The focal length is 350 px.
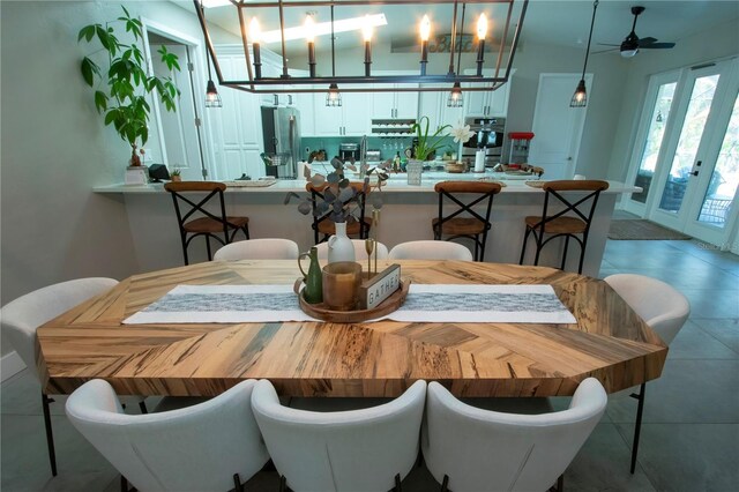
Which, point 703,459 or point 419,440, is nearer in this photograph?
point 419,440

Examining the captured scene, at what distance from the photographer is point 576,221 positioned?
281cm

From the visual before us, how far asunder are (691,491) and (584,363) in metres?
1.01

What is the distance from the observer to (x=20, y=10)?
2096 millimetres

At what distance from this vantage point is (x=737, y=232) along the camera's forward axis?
13.4ft

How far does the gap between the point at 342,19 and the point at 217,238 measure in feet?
12.1

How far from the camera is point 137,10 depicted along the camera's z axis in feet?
10.8

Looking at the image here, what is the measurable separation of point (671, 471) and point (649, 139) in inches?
229

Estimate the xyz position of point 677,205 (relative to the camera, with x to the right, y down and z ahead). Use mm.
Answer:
(4451, -593, 5102)

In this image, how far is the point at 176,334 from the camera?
1.21m

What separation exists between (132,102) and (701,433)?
4155 mm

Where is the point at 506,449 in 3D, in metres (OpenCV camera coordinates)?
(0.33, 0.49, 0.86)

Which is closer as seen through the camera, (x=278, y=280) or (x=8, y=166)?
(x=278, y=280)

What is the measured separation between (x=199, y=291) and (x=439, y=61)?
19.1ft

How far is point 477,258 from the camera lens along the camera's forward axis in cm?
311

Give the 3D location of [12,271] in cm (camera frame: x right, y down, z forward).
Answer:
(-215, 16, 212)

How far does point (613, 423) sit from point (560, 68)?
19.1ft

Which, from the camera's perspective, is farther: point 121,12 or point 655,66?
point 655,66

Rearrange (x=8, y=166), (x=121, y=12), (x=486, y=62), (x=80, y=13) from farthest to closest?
(x=486, y=62), (x=121, y=12), (x=80, y=13), (x=8, y=166)

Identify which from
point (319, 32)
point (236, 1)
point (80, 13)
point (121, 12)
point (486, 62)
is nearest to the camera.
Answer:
point (236, 1)

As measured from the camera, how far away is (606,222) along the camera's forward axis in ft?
9.95

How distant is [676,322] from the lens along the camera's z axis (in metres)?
1.26

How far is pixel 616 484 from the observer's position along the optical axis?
57.1 inches
